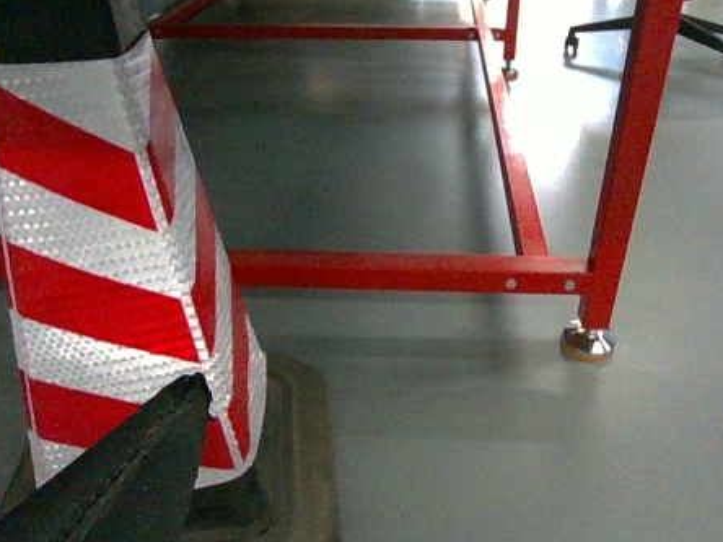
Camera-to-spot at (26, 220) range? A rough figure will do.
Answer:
535 mm.
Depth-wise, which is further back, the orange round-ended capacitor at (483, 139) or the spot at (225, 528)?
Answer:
Orange round-ended capacitor not visible.
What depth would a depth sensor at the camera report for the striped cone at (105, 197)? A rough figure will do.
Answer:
532 mm.
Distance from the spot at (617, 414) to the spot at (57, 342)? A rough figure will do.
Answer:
682 mm.
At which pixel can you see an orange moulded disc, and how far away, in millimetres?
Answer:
Not in view.
